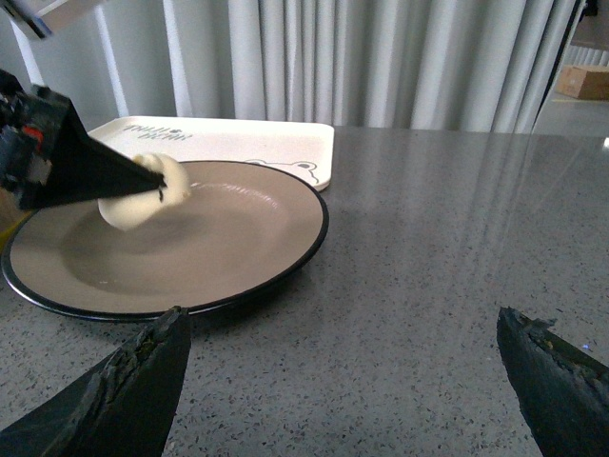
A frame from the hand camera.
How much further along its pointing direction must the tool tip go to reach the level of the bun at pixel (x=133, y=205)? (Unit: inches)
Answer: approx. 6.5 inches
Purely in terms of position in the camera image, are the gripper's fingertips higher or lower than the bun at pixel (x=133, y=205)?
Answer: lower
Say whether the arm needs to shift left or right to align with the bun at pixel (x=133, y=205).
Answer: left
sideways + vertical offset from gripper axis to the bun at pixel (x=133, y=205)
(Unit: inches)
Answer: left 5.1 inches; down 1.9 inches
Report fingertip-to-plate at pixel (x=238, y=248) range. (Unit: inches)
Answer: approx. 8.5 inches
